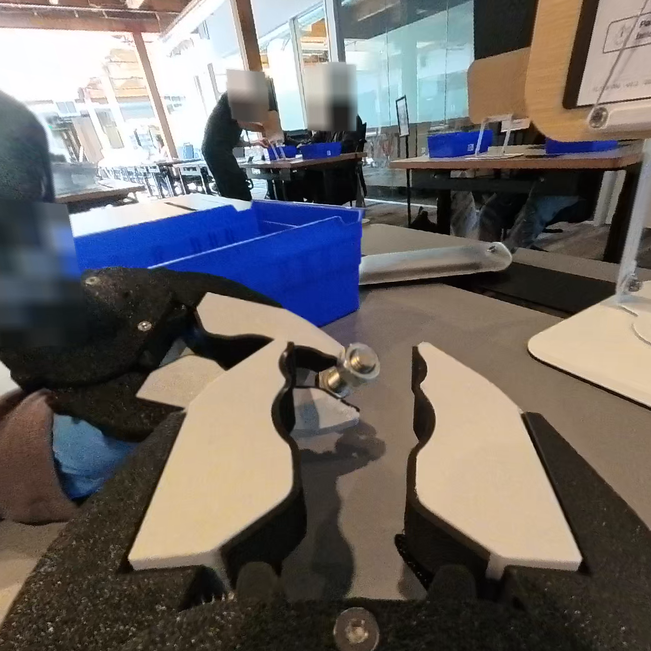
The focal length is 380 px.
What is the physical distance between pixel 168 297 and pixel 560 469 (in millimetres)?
180

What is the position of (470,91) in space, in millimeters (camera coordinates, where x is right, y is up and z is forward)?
(669, 1034, 1818)

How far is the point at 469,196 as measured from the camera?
8.860 ft

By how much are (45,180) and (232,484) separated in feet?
0.452

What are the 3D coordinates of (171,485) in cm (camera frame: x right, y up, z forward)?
(-3.0, -3.2, 7.2)

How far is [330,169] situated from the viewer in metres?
3.411

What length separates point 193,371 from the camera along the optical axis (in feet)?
0.552

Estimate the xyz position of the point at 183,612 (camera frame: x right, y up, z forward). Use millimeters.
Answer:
(-19, -39, 48)

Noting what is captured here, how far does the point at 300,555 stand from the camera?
0.548ft

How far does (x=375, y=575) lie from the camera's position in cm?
15.3

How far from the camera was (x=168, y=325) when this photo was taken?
0.190m

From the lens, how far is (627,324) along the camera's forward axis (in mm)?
305

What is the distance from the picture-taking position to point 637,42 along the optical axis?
25.9cm

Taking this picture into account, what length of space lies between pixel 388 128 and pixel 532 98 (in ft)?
18.160

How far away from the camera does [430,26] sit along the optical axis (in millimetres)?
4379
